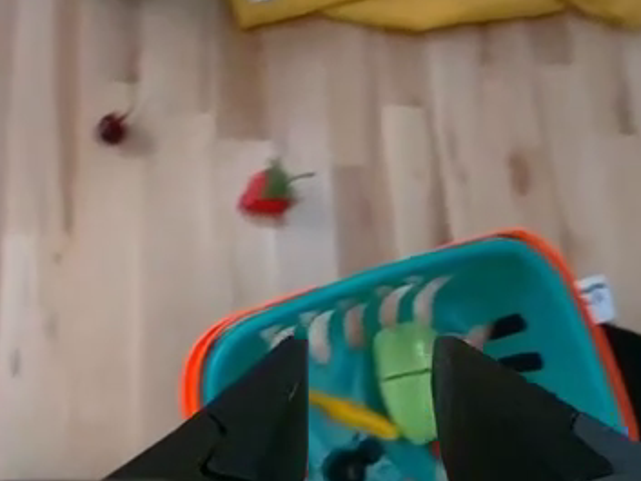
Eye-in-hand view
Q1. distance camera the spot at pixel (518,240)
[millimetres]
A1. Approx. 346 millimetres.

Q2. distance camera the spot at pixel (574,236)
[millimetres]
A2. Approx. 460 millimetres.

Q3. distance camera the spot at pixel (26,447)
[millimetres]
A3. Approx. 354 millimetres.

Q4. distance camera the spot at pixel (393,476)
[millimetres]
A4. Approx. 383 millimetres.

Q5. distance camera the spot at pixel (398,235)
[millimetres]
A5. Approx. 436 millimetres.

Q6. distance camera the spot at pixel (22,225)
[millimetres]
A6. Approx. 392 millimetres.

